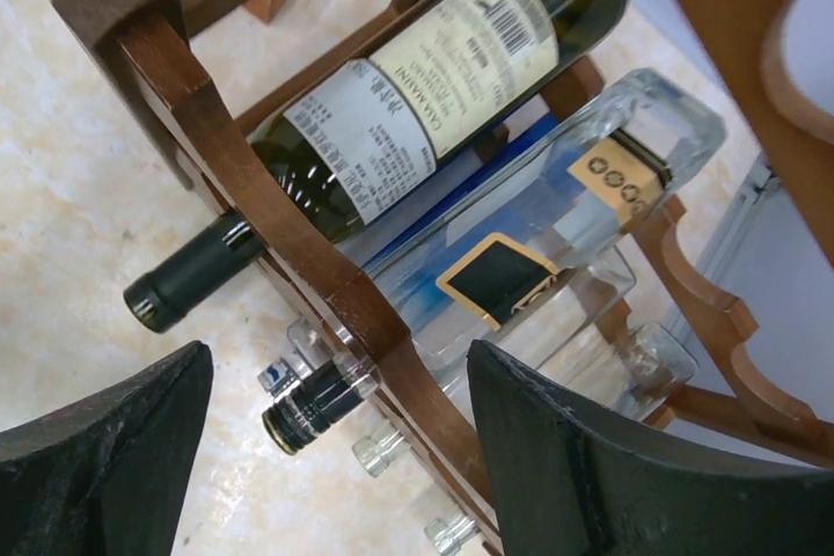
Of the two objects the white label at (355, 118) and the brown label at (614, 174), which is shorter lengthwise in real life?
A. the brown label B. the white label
A.
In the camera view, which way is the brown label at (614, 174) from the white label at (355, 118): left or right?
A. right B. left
A.
